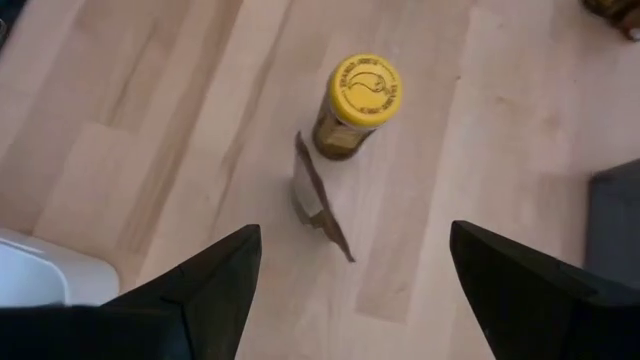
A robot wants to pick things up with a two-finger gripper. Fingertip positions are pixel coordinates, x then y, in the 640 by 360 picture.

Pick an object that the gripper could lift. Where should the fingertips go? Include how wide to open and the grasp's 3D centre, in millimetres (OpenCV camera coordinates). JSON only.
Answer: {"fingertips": [[313, 81], [397, 130]], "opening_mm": 71, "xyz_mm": [25, -55, 236]}

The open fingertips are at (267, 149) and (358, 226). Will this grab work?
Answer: Yes

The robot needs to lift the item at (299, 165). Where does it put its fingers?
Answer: [[297, 213], [337, 194]]

